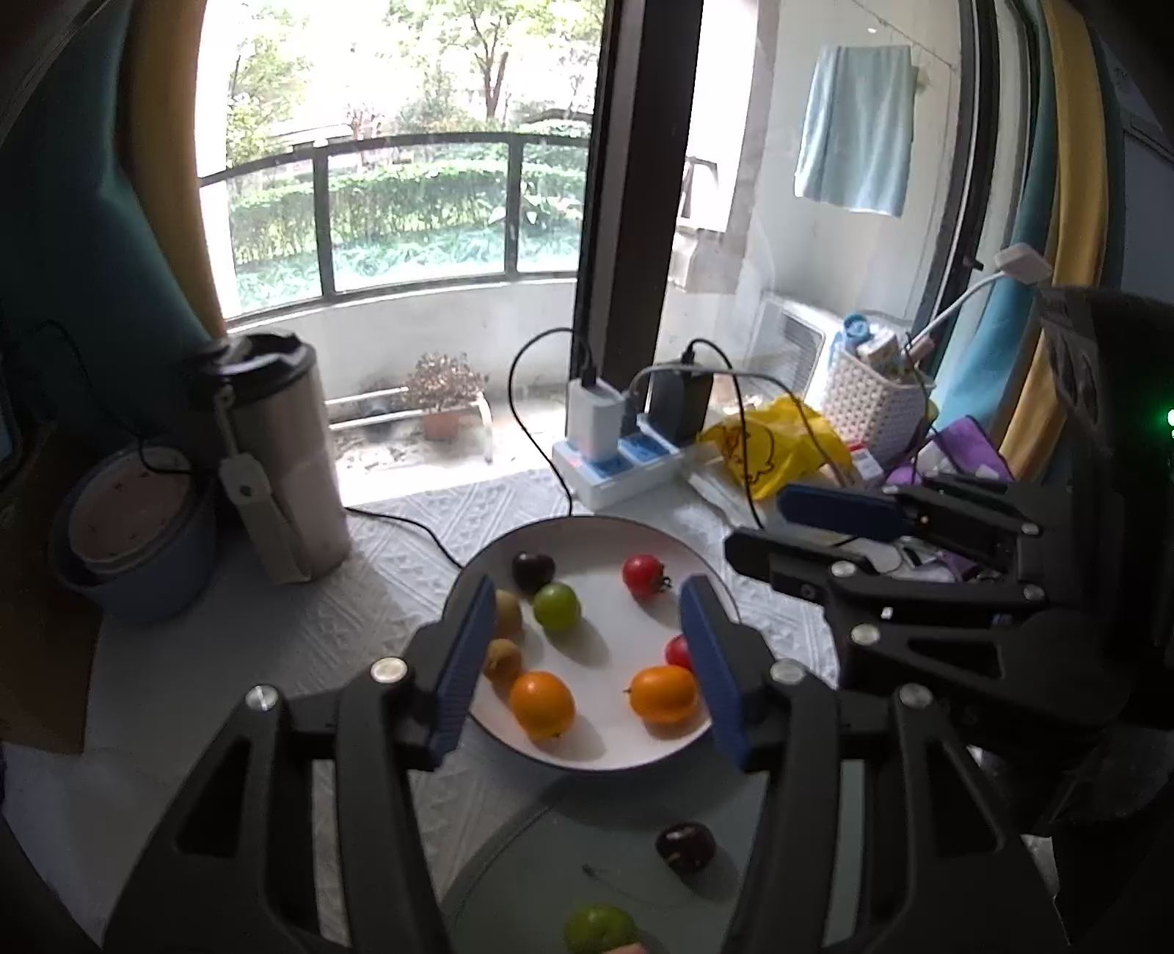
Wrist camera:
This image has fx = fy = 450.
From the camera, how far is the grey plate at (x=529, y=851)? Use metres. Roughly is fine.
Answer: 0.16 m from the camera.
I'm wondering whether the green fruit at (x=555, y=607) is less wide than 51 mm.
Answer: Yes.
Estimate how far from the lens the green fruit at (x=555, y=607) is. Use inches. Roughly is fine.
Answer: That's 10 in.
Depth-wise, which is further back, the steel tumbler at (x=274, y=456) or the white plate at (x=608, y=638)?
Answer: The white plate, by depth.
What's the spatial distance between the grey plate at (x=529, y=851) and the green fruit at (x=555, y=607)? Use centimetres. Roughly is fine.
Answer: The distance is about 14 cm.
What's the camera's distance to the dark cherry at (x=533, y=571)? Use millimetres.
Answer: 280 mm from the camera.
